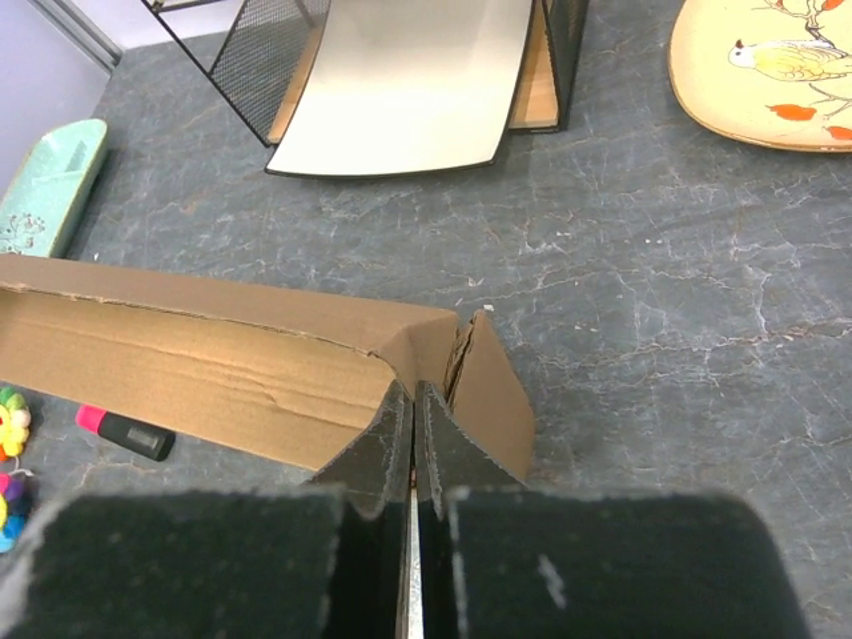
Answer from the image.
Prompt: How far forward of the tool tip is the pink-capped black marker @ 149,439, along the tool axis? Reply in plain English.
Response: For the fingertips to be even with the pink-capped black marker @ 149,439, the arm must advance 12.0 centimeters.

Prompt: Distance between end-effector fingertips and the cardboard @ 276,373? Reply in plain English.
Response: From the fingertips, the distance to the cardboard @ 276,373 comes to 8.2 centimeters.

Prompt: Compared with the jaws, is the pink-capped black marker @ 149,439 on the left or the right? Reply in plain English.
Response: The side of the gripper that the pink-capped black marker @ 149,439 is on is the left.

